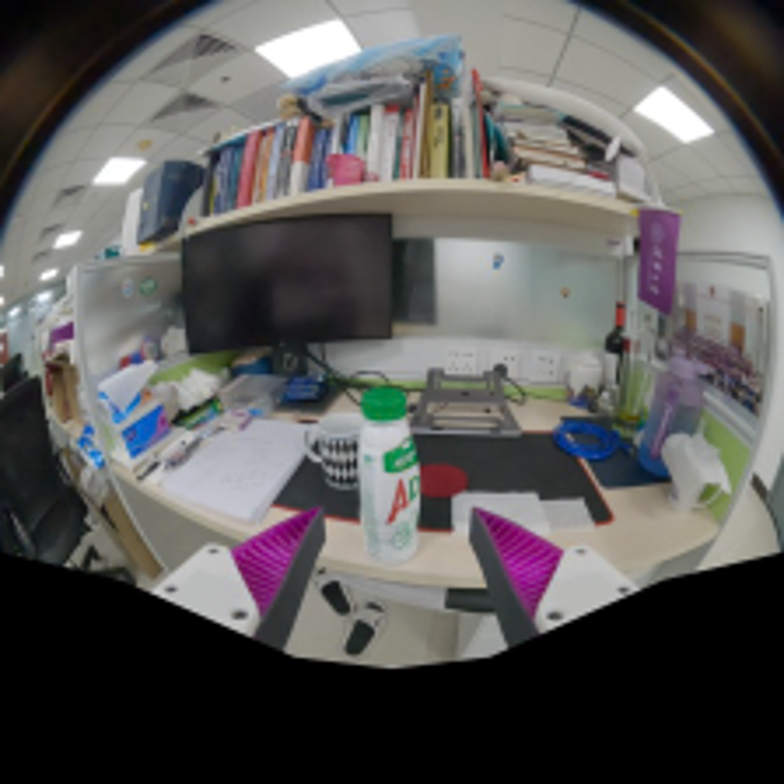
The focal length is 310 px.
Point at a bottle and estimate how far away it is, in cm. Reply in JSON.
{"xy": [386, 453], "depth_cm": 24.9}
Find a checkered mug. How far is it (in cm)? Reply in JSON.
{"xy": [334, 442], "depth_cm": 41.2}
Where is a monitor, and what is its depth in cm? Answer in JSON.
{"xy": [320, 278], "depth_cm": 70.0}
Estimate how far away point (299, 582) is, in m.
0.09
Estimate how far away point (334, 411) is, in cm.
69.4
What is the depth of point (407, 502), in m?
0.27
